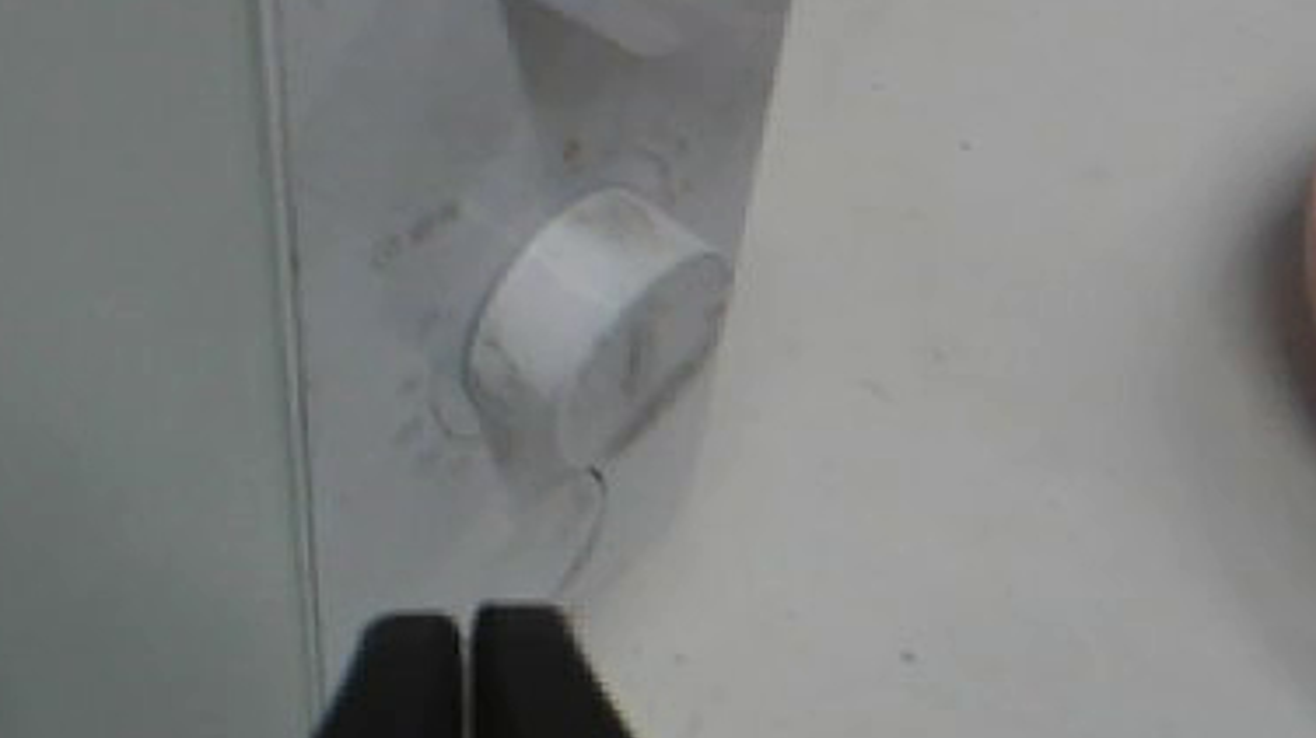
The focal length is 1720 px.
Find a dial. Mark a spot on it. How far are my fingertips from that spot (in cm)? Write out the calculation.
Where the fingertips would meet: at (444, 723), depth ≈ 12.1 cm
Dial: at (596, 337), depth ≈ 23.8 cm
Forward = object depth − fingertip depth = 23.8 − 12.1 = 11.7 cm
Right of the fingertips ≈ 2.1 cm
Down from the fingertips ≈ -2.2 cm
Total distance = √(forward² + right² + down²) = √(11.7² + 2.1² + (-2.2)²) = 12.1 cm
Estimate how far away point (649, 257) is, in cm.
24.4
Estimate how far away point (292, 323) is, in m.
0.210
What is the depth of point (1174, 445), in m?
0.399
